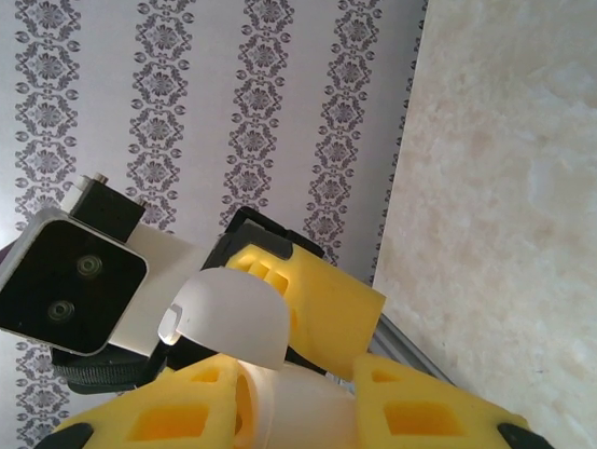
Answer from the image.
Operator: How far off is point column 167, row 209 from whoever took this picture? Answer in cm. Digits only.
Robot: 61.0
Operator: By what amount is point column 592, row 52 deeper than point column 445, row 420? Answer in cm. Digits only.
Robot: 27.1
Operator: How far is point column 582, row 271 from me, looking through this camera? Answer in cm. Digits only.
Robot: 34.0
